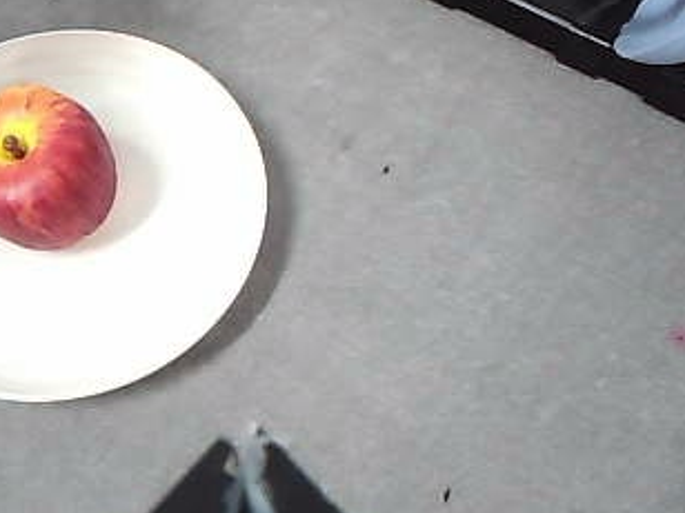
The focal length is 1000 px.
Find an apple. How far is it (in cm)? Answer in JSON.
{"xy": [32, 165], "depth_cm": 43.5}
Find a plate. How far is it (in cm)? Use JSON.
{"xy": [3, 320], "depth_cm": 46.8}
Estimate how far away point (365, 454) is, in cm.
44.5
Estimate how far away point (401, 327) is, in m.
0.470
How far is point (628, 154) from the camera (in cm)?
50.3
